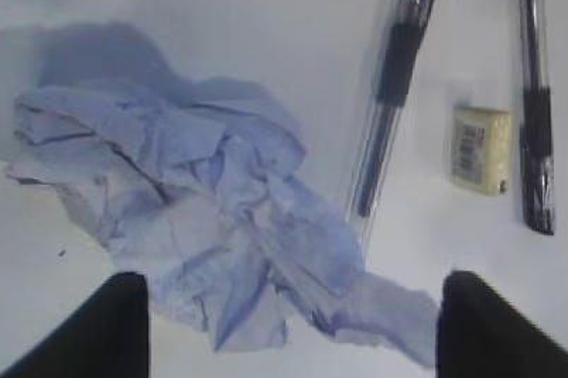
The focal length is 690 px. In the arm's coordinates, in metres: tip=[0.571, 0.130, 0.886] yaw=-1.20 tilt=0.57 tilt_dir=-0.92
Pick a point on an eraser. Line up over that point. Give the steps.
Eraser: at (479, 148)
Where the gripper would land: (139, 201)
Gap right in the picture ≈ 0.140 m
Gap up in the picture ≈ -0.004 m
Picture right, in the arm's axes = (cos(yaw), sin(yaw)) = (cos(-1.20), sin(-1.20)) = (0.362, -0.932)
Picture up, in the arm's axes = (-sin(yaw), cos(yaw)) = (0.932, 0.362)
Move = gap right · picture right + gap up · picture up = 0.140 · (0.362, -0.932) + (-0.004) · (0.932, 0.362) = (0.047, -0.132) m
New position = tip + move = (0.571, 0.130) + (0.047, -0.132) = (0.618, -0.002) m
Distance to move = √(0.047² + (-0.132)²) = 0.140 m
Already lined up (within 0.02 m)? 0.140 ≥ 0.02, so no
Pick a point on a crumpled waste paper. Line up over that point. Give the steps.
Crumpled waste paper: at (185, 189)
Where the gripper would land: (139, 201)
Gap right in the picture ≈ 0.012 m
Gap up in the picture ≈ 0.003 m
Picture right, in the arm's axes = (cos(yaw), sin(yaw)) = (cos(-1.20), sin(-1.20)) = (0.362, -0.932)
Picture up, in the arm's axes = (-sin(yaw), cos(yaw)) = (0.932, 0.362)
Move = gap right · picture right + gap up · picture up = 0.012 · (0.362, -0.932) + 0.003 · (0.932, 0.362) = (0.007, -0.010) m
New position = tip + move = (0.571, 0.130) + (0.007, -0.010) = (0.578, 0.120) m
Distance to move = √(0.007² + (-0.010)²) = 0.012 m
Already lined up (within 0.02 m)? 0.012 < 0.02, so yes
